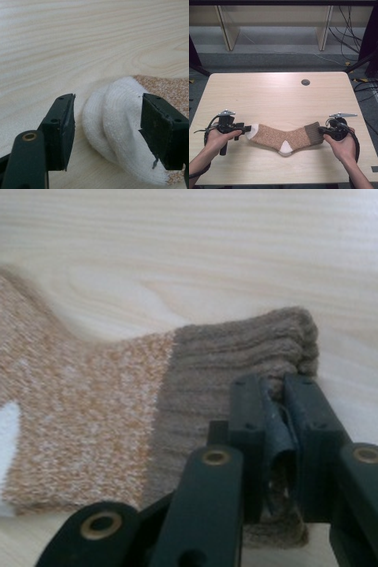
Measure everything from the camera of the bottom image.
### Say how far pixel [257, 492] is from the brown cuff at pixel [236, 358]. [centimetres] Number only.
7.3

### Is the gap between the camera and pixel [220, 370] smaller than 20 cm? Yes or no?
Yes

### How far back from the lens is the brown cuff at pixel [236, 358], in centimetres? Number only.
14.1

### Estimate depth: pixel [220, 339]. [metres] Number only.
0.155

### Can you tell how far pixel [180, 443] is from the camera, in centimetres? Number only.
14.0

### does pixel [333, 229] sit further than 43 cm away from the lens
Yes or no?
No

